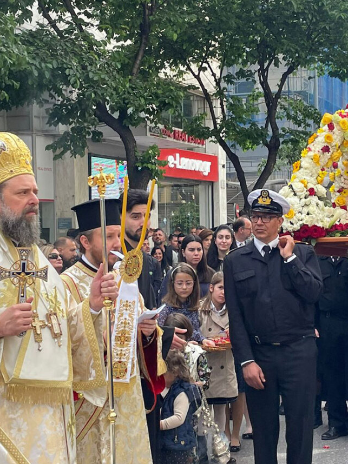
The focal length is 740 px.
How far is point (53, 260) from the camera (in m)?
9.141
